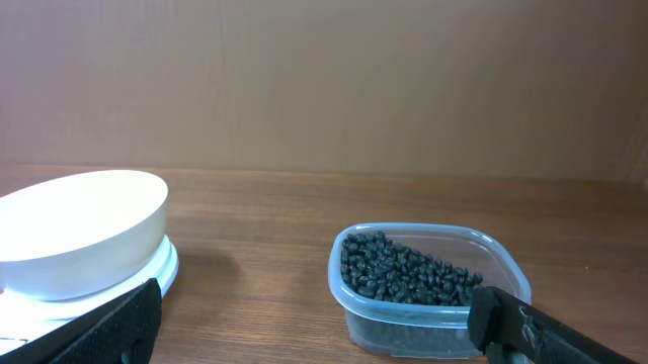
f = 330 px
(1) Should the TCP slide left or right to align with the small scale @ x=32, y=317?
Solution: left
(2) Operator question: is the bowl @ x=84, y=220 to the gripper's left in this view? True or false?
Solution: true
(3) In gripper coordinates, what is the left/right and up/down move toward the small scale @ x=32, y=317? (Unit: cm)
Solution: left: 25.3 cm and down: 15.6 cm
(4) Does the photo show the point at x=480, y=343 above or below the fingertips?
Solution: below
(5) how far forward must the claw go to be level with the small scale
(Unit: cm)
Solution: ~13.6 cm
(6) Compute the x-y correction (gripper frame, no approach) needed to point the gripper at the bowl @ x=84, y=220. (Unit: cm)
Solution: left: 27.6 cm and down: 12.8 cm
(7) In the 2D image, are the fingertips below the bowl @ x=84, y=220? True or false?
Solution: true
